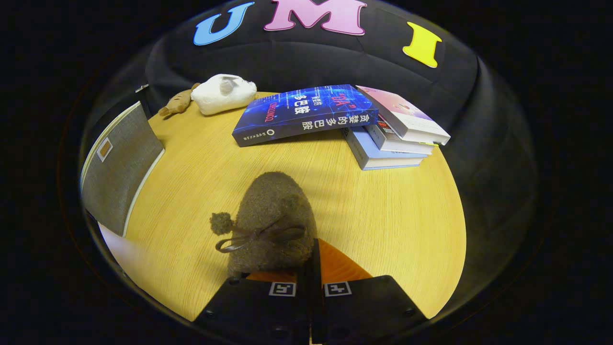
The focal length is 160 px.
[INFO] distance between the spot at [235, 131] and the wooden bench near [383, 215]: 0.304 m
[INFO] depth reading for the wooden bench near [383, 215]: 0.216 m
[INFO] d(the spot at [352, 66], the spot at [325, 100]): 0.344 m
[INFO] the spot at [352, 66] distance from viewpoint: 0.418 m
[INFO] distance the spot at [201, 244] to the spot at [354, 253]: 0.212 m
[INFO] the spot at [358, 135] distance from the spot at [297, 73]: 0.439 m
